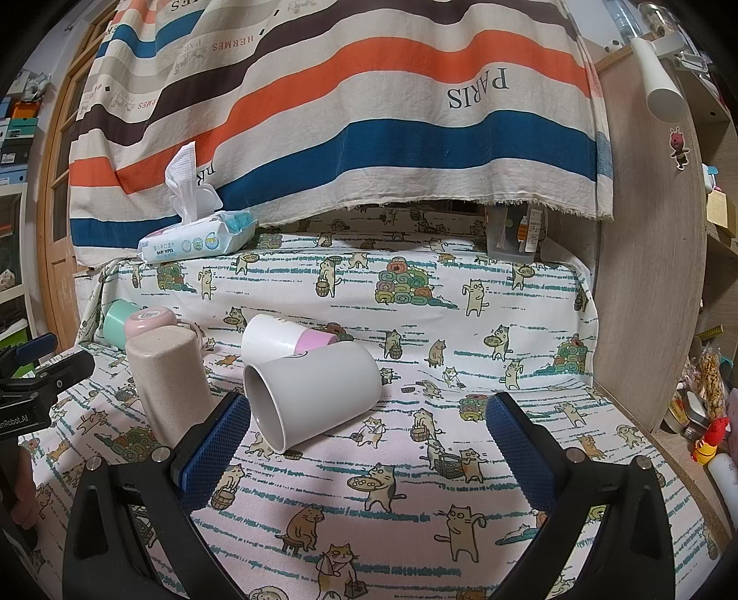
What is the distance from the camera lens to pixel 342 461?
0.706 feet

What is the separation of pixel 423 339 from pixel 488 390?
0.119m

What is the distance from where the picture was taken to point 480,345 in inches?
15.18

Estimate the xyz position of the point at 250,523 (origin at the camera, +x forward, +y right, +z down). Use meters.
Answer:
(0.144, -0.083, 0.147)

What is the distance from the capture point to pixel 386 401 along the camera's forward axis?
305mm

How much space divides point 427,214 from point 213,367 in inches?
17.30

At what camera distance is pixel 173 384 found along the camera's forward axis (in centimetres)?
18.7

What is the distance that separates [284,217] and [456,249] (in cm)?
28.3

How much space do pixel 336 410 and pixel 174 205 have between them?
0.466 meters

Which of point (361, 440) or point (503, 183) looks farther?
point (503, 183)

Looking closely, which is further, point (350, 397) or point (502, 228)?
point (502, 228)

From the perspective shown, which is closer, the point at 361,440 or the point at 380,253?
the point at 361,440

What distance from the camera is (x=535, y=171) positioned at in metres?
0.257

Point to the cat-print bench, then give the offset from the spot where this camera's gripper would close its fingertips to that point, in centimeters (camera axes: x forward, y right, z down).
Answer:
[461, 485], offset (5.8, 7.3, 10.2)

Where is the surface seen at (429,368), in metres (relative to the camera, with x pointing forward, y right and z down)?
(0.390, 0.085, 0.080)

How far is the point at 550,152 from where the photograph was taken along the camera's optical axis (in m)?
0.249

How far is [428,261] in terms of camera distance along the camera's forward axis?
36.0 cm

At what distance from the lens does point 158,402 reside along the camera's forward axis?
178 mm
